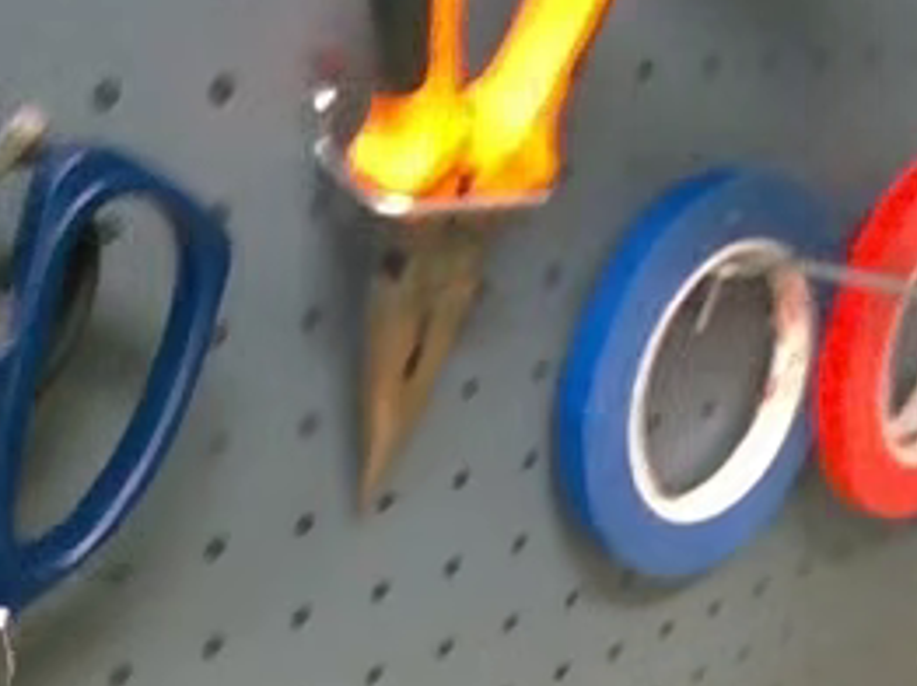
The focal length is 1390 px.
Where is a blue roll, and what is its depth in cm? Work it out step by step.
Position in the image: (733, 218)
Opposite edges: (660, 577), (722, 169)
Apparent span = sqrt((722 - 660)^2 + (577 - 169)^2) = 413 px
Real span: about 11.4 cm
Depth = focal length * real span / apparent span = 1390 * 11.4 / 413 = 38.4 cm
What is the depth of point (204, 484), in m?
0.289
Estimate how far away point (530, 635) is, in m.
0.383
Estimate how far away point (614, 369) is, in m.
0.343
